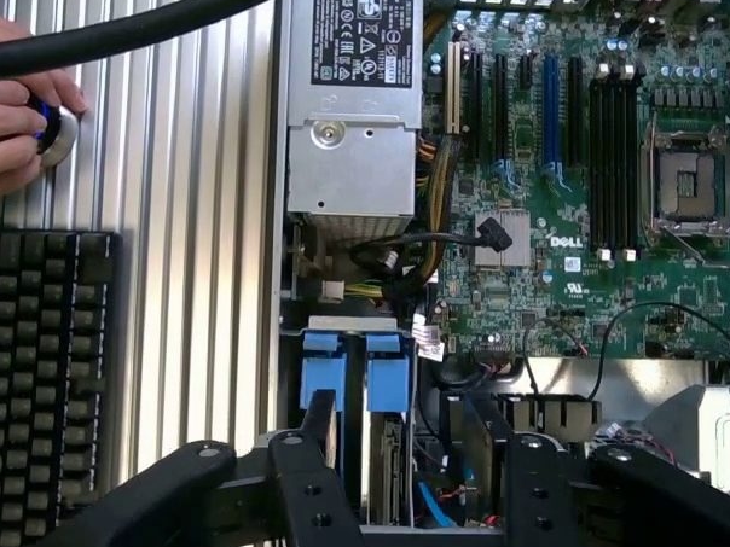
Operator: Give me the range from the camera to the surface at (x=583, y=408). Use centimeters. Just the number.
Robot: 30.5
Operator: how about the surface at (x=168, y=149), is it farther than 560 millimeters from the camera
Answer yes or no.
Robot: No.
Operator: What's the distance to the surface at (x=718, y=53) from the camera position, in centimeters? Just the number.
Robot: 40.2
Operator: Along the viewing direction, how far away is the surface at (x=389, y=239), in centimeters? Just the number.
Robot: 30.2
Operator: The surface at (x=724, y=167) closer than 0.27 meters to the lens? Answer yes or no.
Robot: No.
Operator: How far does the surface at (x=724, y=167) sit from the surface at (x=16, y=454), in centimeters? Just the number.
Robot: 60.7
